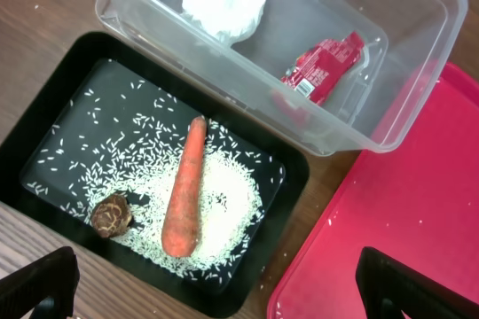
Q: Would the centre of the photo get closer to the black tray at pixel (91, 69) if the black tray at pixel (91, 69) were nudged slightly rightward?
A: yes
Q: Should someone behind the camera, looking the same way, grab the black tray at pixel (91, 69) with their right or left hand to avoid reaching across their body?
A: left
